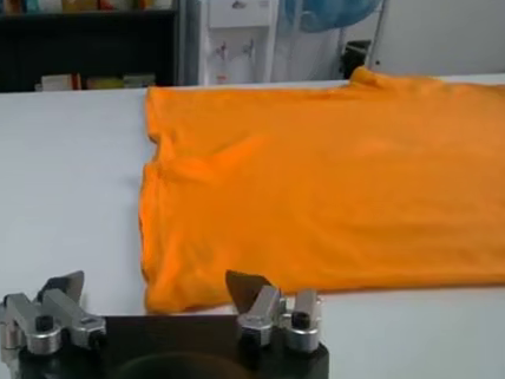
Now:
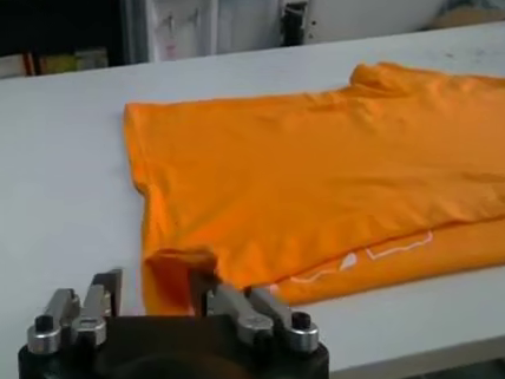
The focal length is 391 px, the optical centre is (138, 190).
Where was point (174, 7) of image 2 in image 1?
[228, 37]
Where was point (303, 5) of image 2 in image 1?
[367, 44]
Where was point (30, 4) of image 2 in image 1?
[84, 26]
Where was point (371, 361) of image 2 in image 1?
out of view
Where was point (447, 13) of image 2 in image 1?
out of view
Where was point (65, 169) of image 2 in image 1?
[87, 192]
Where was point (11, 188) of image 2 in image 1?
[21, 208]
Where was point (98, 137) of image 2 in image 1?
[131, 159]
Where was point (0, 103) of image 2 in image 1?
[32, 114]
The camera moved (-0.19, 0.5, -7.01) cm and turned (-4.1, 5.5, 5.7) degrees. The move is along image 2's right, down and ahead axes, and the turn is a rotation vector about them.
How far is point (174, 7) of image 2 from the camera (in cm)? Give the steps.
In image 1: (228, 37)
Lens distortion: small
Corrected for the turn = (228, 37) rotated by (4.1, -5.5, -5.7) degrees = (174, 0)
Parallax in y = 0 - 7 = -7 px, too small to triangulate
Depth: about 150.6 cm
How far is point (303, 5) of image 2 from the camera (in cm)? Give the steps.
In image 1: (367, 44)
Lens distortion: small
Corrected for the turn = (367, 44) rotated by (4.1, -5.5, -5.7) degrees = (309, -1)
Parallax in x = 309 - 303 = 6 px, too small to triangulate
Depth: about 184.7 cm
